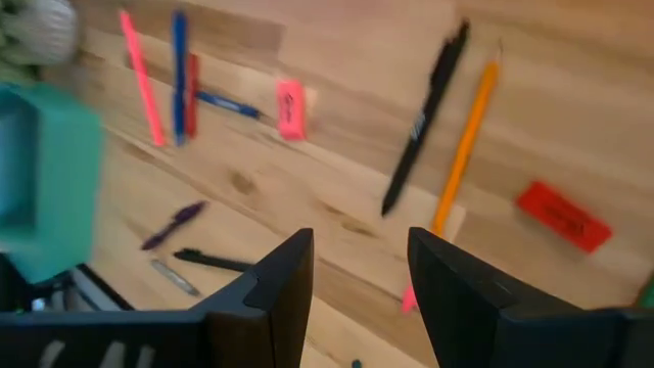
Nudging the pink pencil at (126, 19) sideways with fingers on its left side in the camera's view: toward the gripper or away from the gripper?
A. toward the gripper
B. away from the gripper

A

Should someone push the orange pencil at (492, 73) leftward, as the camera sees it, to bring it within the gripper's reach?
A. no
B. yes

B

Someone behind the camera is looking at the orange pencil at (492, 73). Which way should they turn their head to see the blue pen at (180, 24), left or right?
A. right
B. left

B

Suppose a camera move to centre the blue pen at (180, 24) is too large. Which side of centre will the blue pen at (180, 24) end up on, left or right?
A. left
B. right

B

